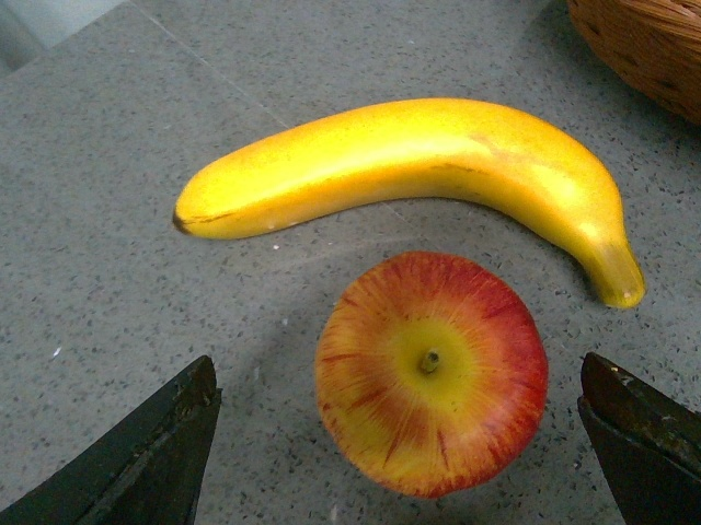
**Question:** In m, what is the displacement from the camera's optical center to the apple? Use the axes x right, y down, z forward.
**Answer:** (0.021, 0.023, 0.110)

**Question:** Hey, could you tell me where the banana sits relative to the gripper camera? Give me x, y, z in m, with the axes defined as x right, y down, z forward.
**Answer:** (0.053, -0.045, 0.168)

